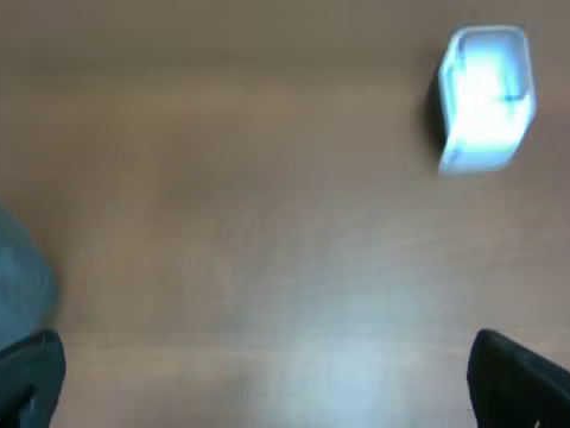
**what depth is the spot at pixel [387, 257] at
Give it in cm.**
43.4 centimetres

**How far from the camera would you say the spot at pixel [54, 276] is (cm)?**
40.2 centimetres

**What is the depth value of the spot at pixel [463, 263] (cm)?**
43.2 centimetres

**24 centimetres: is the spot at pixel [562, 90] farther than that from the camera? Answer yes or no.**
yes

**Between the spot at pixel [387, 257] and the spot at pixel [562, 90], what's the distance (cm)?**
36.4 centimetres

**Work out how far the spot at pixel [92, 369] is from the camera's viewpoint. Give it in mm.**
371 millimetres

